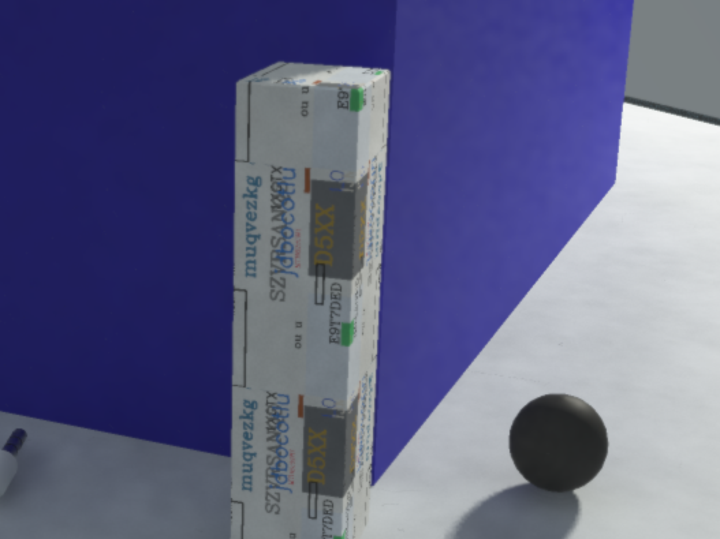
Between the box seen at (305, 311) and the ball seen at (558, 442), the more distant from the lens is the ball.
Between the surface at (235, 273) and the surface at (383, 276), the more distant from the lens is the surface at (383, 276).
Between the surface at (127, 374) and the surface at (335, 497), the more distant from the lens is the surface at (127, 374).
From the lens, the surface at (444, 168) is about 22.9 inches away.
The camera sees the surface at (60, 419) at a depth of 23.2 inches.
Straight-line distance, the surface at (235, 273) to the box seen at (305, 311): 1.1 inches.
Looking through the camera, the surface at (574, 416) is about 20.8 inches away.
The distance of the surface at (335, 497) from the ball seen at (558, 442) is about 4.2 inches.
